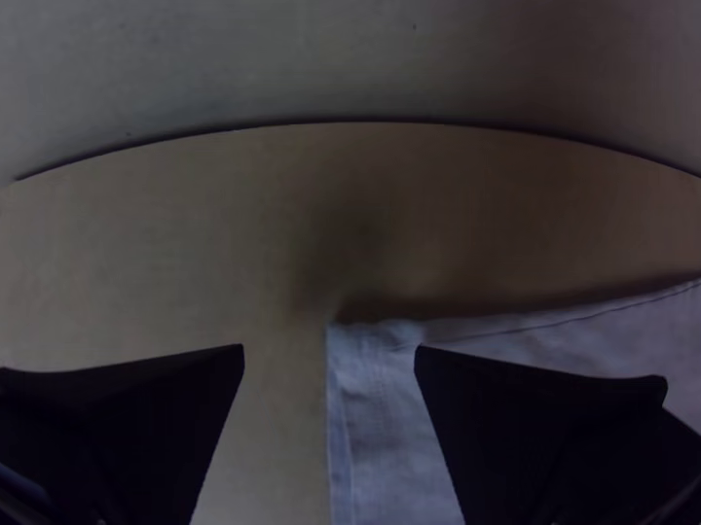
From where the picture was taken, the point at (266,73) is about 0.149 meters away.
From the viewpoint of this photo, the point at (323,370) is 0.136 meters away.
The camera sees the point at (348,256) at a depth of 0.148 meters.
